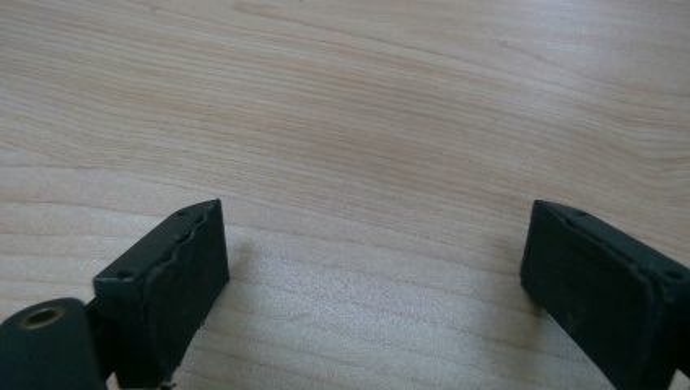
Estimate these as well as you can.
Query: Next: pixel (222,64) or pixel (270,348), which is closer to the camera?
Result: pixel (270,348)
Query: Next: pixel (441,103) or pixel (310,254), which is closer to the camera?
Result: pixel (310,254)
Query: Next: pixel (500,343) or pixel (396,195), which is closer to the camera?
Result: pixel (500,343)
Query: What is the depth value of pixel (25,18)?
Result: 0.155 m
